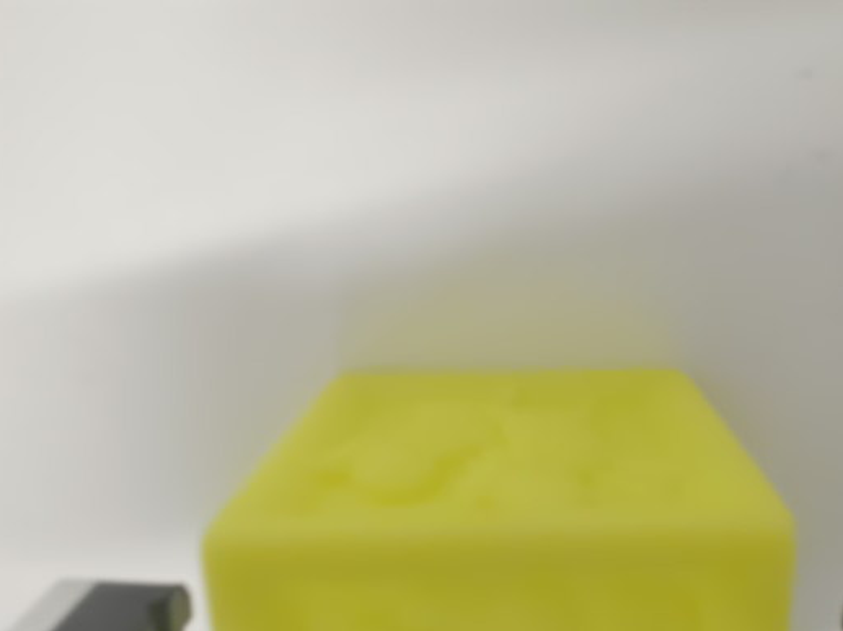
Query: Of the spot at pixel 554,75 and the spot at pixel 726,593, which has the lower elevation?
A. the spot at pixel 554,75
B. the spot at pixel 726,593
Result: A
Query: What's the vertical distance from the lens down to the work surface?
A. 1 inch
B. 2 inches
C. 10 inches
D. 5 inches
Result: D
